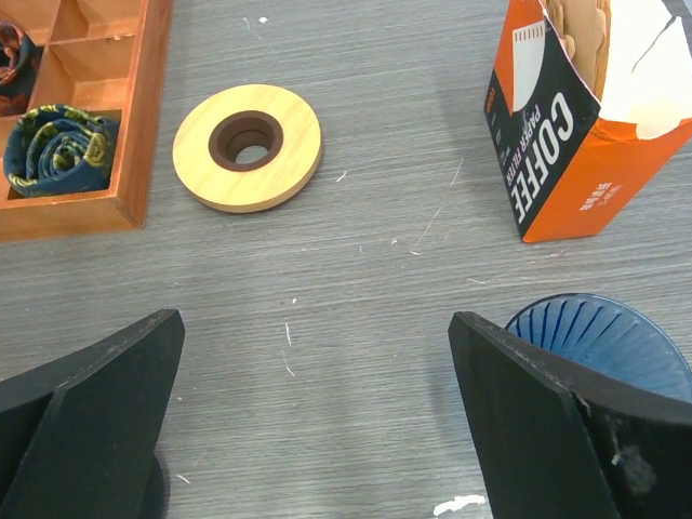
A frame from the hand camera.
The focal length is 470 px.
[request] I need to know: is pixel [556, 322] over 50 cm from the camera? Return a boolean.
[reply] False
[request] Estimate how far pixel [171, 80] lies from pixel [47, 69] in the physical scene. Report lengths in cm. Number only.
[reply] 10.5
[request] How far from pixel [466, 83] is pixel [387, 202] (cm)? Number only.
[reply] 14.1
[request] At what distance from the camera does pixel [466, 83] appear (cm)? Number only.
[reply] 41.8
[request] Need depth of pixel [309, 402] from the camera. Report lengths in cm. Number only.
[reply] 30.7
